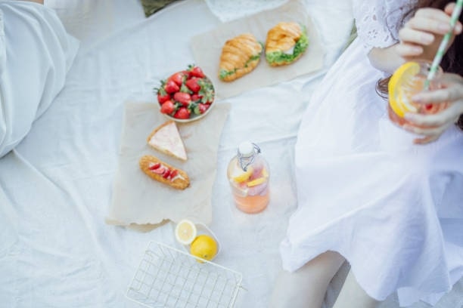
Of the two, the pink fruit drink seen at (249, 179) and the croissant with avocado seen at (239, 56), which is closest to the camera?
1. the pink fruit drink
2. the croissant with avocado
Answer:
1.
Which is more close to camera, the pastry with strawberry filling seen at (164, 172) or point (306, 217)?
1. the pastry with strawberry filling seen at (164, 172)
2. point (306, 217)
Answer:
2.
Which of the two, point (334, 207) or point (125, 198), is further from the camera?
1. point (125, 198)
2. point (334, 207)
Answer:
1.
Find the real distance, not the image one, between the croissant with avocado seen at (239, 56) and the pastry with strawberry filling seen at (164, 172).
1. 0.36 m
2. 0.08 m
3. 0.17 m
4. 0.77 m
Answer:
1.
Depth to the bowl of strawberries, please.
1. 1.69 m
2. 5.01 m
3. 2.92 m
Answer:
1.
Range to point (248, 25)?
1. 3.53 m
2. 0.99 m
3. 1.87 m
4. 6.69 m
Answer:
3.
